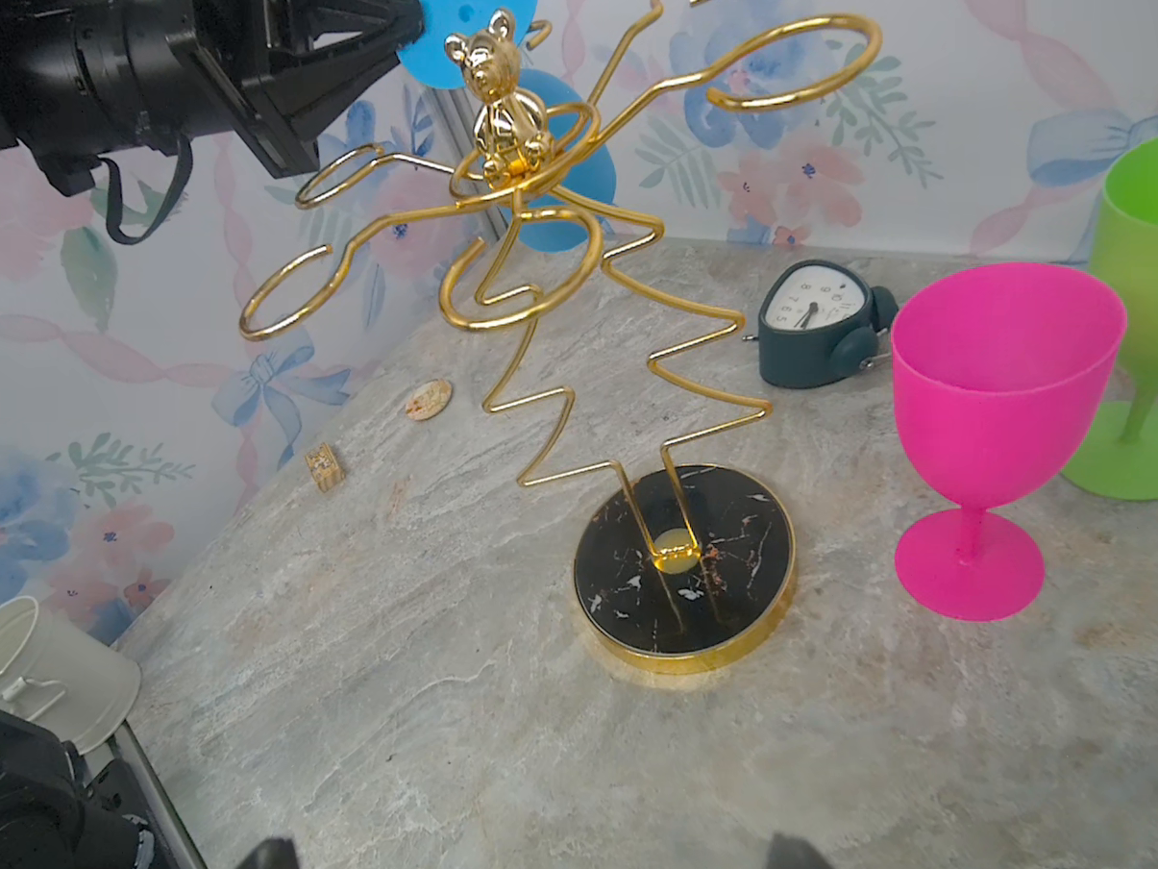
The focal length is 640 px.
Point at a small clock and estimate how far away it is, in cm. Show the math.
Position in the image: (825, 315)
Edge pixels: (762, 304), (873, 358)
Apparent size = sqrt((873 - 762)^2 + (358 - 304)^2) = 123 px
Physical size: about 9.1 cm
Depth = focal length * physical size / apparent size = 640 * 9.1 / 123 = 47.3 cm
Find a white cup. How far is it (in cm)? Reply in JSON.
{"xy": [32, 667], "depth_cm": 53.5}
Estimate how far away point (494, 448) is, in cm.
63.2
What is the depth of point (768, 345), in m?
0.508
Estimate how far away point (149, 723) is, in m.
0.586
